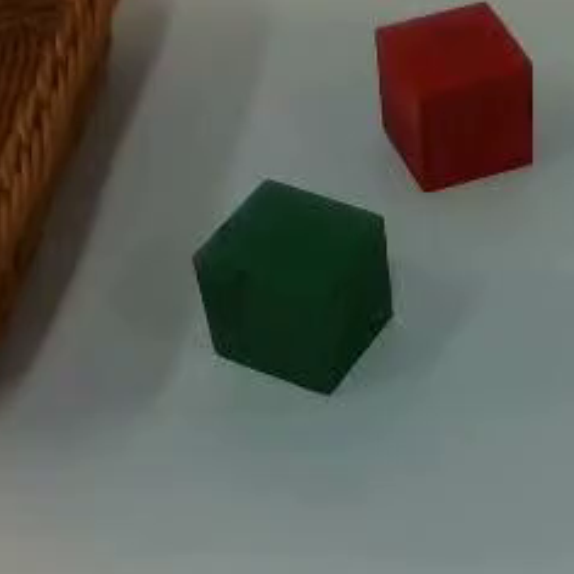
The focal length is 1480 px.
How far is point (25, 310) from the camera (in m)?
0.568
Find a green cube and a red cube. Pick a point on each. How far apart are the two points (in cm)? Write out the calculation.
Green cube: at (295, 283), depth ≈ 50.8 cm
Red cube: at (456, 93), depth ≈ 57.7 cm
Difference in the image plane ≈ 10.0 cm
Depth difference = 57.7 − 50.8 = 6.9 cm
Straight-line distance = √(difference in the image plane² + depth difference²) = √(10.0² + 6.9²) = 12.1 cm
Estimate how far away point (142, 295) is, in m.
0.572
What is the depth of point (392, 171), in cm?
61.9
